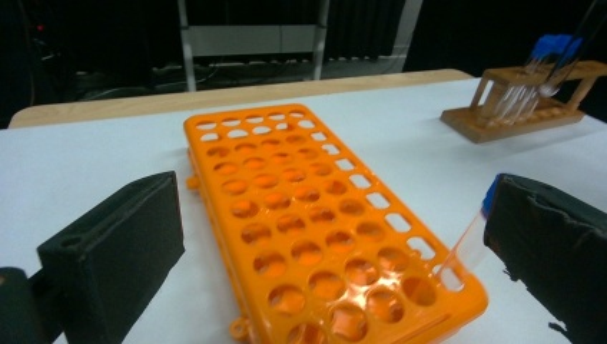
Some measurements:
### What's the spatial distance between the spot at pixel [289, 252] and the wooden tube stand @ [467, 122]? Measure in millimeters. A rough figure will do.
346

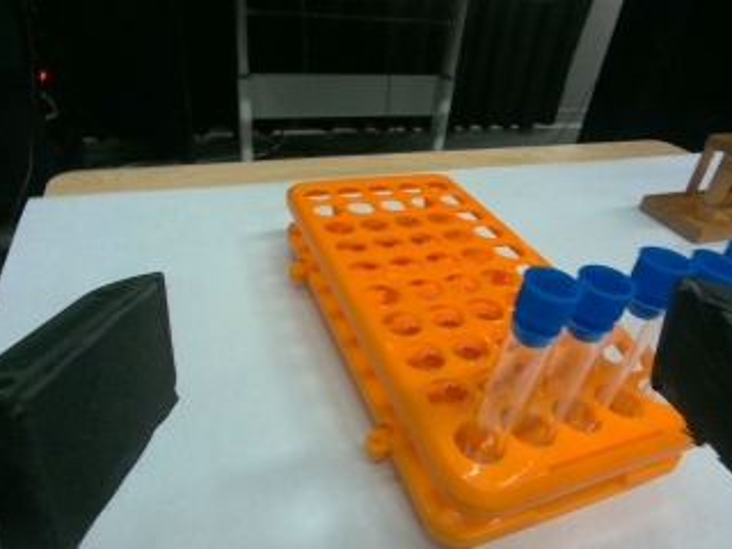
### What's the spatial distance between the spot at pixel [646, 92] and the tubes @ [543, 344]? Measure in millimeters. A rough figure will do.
1561

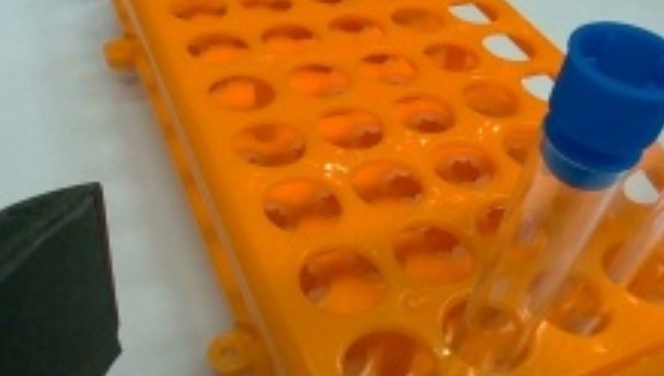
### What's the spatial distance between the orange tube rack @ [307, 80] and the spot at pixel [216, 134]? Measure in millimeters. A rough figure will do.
38

